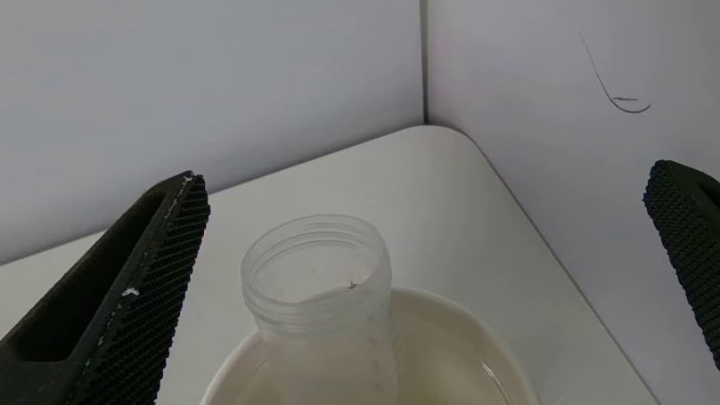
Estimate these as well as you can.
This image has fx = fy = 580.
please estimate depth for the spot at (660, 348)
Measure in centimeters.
19.0 cm
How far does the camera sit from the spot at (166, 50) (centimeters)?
25.0 cm
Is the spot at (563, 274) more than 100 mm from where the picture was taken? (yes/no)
yes
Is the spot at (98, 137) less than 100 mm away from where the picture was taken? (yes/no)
no
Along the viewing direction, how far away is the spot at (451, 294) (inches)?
9.6 in
